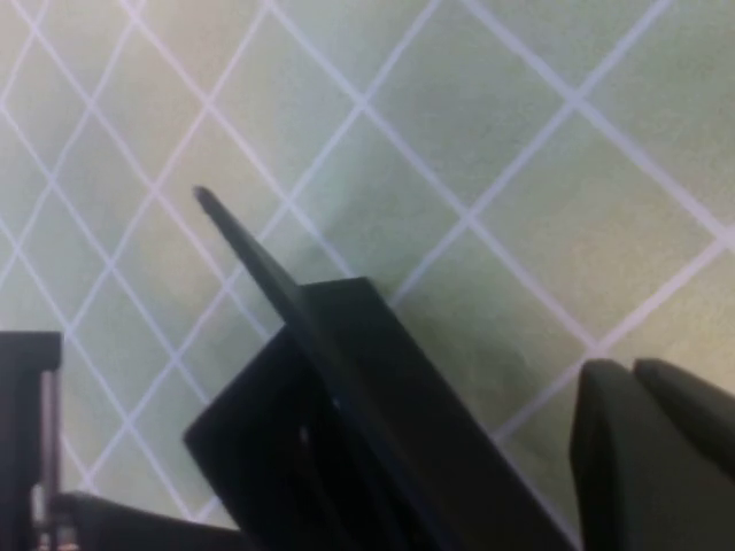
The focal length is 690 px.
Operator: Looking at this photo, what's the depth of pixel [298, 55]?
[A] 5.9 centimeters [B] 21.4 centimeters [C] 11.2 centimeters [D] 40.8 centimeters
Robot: [B]
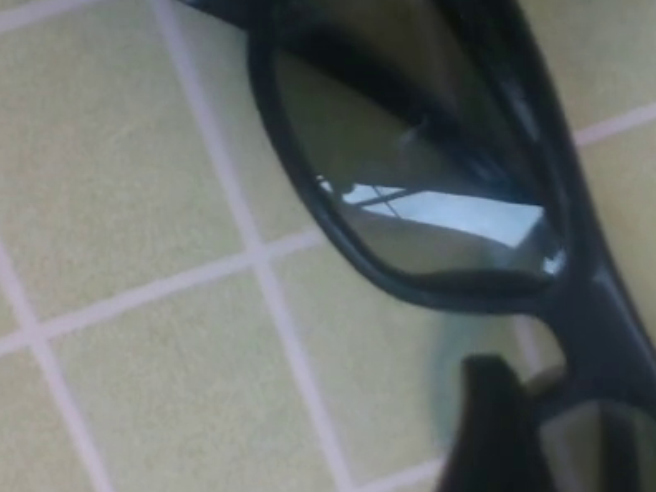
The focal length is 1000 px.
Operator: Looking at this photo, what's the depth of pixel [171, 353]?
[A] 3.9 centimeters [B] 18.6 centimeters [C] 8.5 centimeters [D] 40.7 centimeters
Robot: [B]
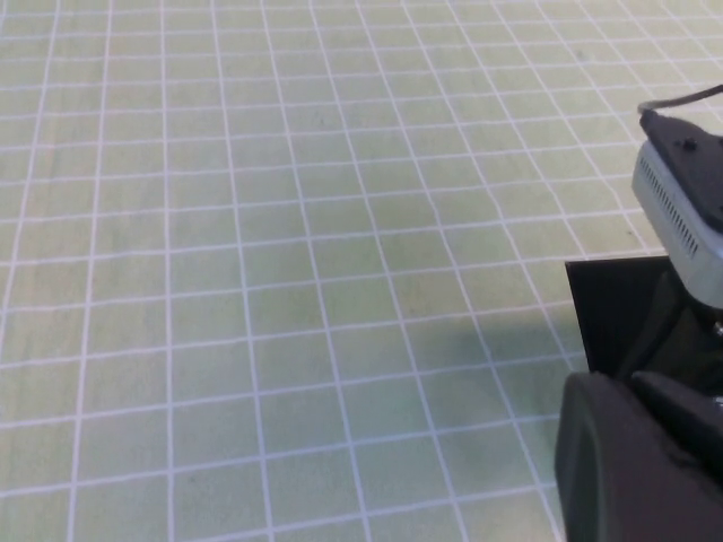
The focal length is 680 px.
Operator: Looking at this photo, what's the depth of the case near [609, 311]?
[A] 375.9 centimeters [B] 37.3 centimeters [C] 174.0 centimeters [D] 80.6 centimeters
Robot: [B]
